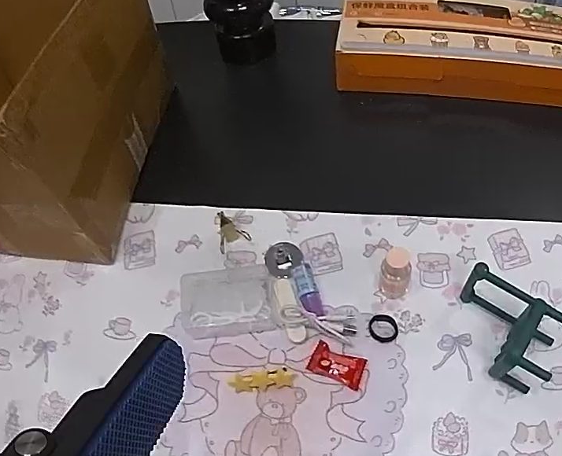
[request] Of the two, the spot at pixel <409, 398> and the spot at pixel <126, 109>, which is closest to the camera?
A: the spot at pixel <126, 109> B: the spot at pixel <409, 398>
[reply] B
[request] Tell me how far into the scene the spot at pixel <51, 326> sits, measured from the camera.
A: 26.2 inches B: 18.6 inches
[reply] B
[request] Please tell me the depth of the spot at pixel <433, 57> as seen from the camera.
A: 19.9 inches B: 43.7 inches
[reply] A
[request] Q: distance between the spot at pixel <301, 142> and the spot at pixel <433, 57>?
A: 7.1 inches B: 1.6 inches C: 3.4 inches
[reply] A
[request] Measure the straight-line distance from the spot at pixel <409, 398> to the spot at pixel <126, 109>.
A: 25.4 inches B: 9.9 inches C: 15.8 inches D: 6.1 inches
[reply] C
